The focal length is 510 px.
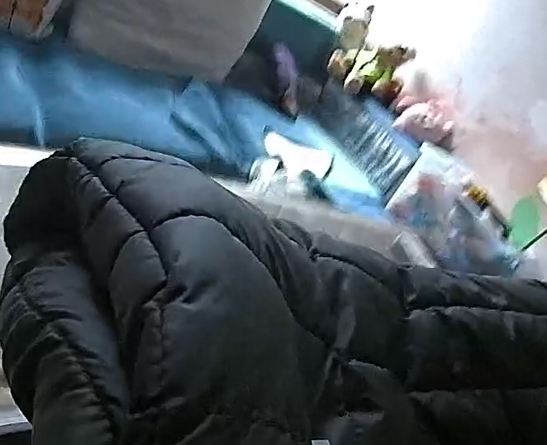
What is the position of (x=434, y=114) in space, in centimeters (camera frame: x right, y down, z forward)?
(65.4, -45.2, 195.0)

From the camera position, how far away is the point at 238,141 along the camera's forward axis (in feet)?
4.835

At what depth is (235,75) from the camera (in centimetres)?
187.1

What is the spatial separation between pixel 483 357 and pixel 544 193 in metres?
1.550

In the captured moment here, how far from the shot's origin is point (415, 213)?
171.4 centimetres

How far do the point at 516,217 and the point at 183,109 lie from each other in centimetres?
116.2

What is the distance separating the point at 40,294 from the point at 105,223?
0.023m

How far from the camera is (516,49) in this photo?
1.792m

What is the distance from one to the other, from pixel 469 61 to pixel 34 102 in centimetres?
168.7

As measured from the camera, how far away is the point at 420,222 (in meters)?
1.696

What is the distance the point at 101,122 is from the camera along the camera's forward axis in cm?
115.5

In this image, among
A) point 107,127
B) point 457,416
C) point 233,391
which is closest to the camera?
point 233,391

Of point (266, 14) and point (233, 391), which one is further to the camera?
point (266, 14)

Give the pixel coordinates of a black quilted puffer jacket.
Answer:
[294, 345]

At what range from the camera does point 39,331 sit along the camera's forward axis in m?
0.100

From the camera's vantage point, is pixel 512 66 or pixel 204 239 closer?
pixel 204 239

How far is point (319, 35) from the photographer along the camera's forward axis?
2.109 meters

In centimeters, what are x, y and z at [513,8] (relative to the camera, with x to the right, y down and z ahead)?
(101.5, -92.8, 181.5)
